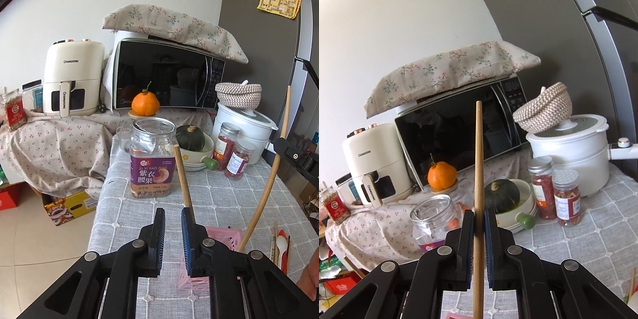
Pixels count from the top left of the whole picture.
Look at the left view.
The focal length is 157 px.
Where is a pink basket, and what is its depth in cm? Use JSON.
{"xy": [225, 236], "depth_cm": 20.7}
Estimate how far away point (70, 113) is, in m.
0.446
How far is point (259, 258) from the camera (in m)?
0.059
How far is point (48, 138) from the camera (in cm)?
40.5
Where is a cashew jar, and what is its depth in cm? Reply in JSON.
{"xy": [151, 158], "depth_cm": 29.7}
